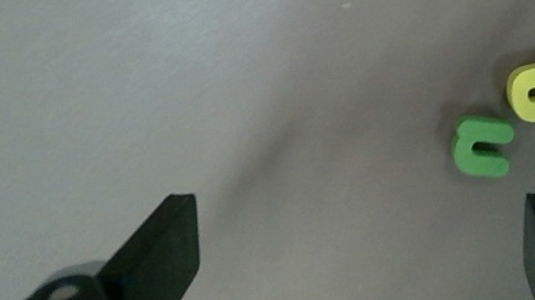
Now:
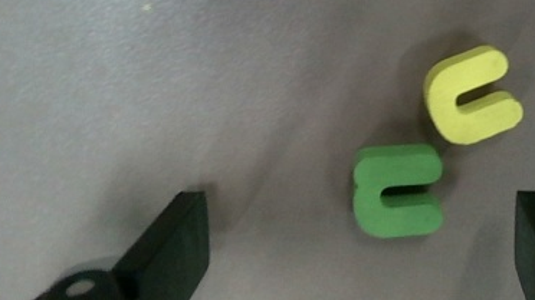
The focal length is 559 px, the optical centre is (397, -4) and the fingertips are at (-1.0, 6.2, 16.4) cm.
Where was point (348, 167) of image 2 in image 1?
[452, 125]
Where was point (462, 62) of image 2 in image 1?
out of view
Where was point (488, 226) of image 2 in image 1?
out of view
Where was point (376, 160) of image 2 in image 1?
[472, 123]
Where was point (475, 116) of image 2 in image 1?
out of view
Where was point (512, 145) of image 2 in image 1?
out of view
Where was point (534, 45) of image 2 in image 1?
out of view
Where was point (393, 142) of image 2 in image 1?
[484, 113]
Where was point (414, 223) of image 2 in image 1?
[491, 168]
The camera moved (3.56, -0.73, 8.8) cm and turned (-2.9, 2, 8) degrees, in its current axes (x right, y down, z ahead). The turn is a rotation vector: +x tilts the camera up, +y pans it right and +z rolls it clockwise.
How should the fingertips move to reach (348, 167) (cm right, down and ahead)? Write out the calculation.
Match in image 1: (452, 125)
Lens distortion: small
With the camera's turn undone = (452, 125) rotated by (2.9, -2, -8) degrees = (447, 88)
Disparity in x = 447 - 348 = 99 px
Pixels from centre = 447 - 397 = 50 px
Depth = (focal length * move right - pixels from centre * move ahead) / disparity = (559 * 3.56 - 50 * 8.8) / 99 = (1990.04 - 440) / 99 = 1550.04 / 99 = 15.7 cm
Right of the camera = (x - centre x) * depth / focal length = (348 - 397) * 15.7 / 559 = -1.4 cm
Down from the camera = (y - centre y) * depth / focal length = (167 - (-4)) * 15.7 / 559 = 4.8 cm
Offset = (right, down, depth) - fingertips = (-1.4, 4.8, 15.7) - (-1.0, 6.2, 16.4) = (-0.4, -1.4, -0.7) cm
Between the fingers? maybe
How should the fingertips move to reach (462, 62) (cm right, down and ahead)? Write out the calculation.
Match in image 1: out of view, so can't triangulate
Estimated depth: about 15.0 cm
Right of the camera = (x - centre x) * depth / focal length = (462 - 397) * 15.0 / 559 = 1.7 cm
Down from the camera = (y - centre y) * depth / focal length = (62 - (-4)) * 15.0 / 559 = 1.8 cm
Offset = (right, down, depth) - fingertips = (1.7, 1.8, 15.0) - (-1.0, 6.2, 16.4) = (2.7, -4.4, -1.4) cm
Between the fingers? no
